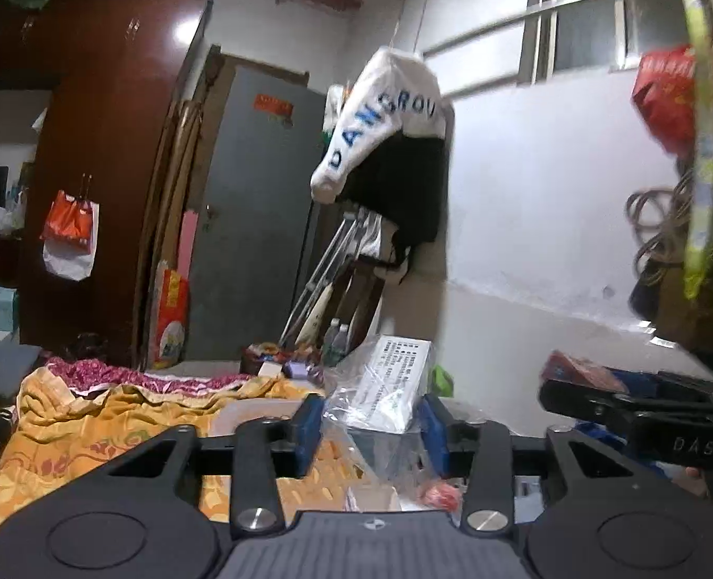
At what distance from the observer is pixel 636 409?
0.472ft

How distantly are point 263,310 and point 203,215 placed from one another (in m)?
0.766

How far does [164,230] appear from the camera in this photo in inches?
87.72

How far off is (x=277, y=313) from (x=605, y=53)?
241.2 cm

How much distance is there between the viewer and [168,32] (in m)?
1.713

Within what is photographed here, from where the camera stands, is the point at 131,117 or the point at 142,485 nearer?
the point at 142,485

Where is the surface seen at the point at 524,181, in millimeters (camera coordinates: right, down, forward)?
(479, -318, 1025)

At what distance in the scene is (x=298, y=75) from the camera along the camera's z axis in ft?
8.310

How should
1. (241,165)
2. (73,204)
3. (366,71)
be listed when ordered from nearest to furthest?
1. (366,71)
2. (73,204)
3. (241,165)

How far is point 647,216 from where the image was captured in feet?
1.659

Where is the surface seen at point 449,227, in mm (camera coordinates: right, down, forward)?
(319, -216, 1313)

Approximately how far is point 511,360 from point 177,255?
6.973 feet

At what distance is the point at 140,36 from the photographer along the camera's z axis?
5.399ft

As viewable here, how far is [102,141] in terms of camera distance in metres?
1.713

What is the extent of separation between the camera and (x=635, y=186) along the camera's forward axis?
2.320 ft

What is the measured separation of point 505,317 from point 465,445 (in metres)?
1.004

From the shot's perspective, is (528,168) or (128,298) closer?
(528,168)
